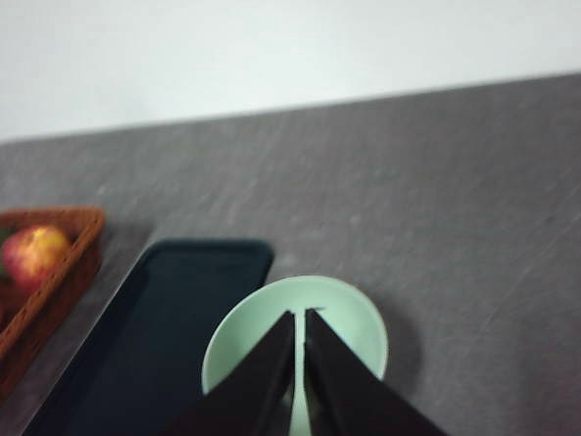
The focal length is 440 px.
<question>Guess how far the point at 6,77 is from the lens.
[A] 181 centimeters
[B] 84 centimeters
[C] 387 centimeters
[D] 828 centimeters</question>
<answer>B</answer>
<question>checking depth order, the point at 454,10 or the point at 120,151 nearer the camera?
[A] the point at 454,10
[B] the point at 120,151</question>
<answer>A</answer>
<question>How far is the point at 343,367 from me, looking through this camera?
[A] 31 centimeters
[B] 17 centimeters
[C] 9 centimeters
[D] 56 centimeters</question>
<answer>C</answer>
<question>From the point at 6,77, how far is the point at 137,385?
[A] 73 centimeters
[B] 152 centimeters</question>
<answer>A</answer>
